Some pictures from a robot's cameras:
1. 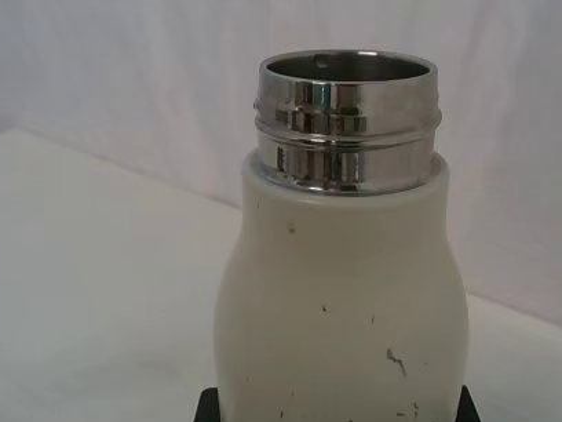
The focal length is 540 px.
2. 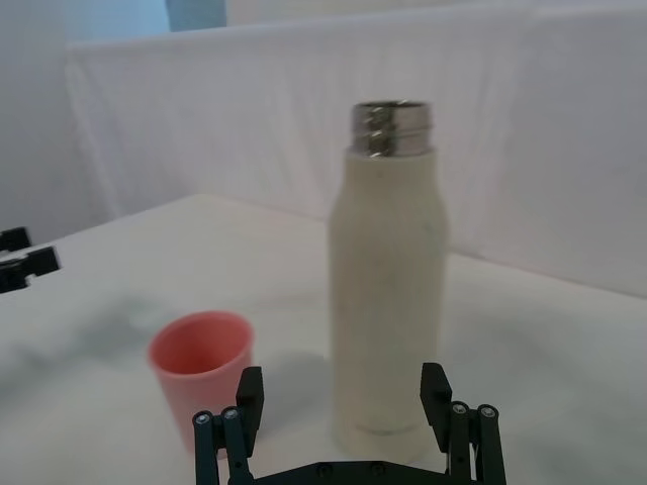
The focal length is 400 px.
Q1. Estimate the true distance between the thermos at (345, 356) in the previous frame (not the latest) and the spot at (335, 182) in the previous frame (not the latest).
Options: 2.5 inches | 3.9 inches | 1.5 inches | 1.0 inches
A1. 1.5 inches

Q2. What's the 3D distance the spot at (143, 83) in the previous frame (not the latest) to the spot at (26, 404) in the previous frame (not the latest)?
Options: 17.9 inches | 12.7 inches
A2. 12.7 inches

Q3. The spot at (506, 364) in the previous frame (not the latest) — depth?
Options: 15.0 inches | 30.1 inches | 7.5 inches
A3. 15.0 inches

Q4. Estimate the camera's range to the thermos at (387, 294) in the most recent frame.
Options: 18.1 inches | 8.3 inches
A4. 8.3 inches

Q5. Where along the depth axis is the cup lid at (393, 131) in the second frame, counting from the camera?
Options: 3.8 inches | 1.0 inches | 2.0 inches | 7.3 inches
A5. 7.3 inches

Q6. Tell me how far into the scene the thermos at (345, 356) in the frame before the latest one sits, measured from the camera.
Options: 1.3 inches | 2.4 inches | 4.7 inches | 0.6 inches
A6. 4.7 inches

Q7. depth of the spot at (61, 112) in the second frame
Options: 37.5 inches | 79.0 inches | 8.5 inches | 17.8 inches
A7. 37.5 inches

